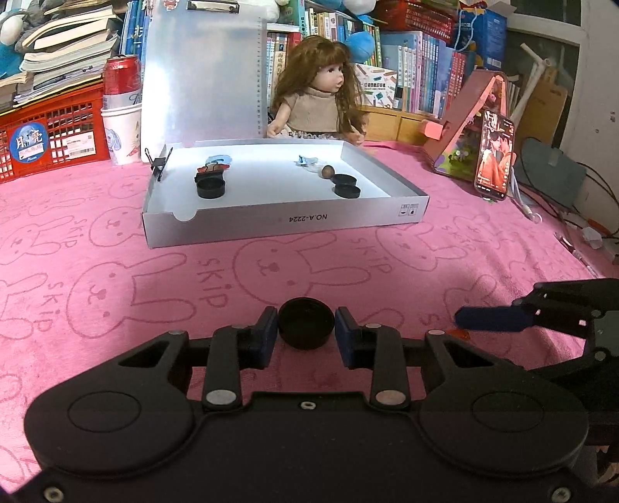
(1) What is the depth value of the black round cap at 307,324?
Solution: 16.3 cm.
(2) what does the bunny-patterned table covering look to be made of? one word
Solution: Fabric
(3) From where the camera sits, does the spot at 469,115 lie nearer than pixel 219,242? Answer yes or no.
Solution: No.
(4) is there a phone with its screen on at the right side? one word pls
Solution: Yes
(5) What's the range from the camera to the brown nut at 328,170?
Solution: 39.6 cm.
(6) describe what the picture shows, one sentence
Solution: A black gripper is holding or closing around a small round black object over a pink bunny-print cloth, with a shallow white box of small items, a long-haired doll, a lit phone and shelves of books behind.
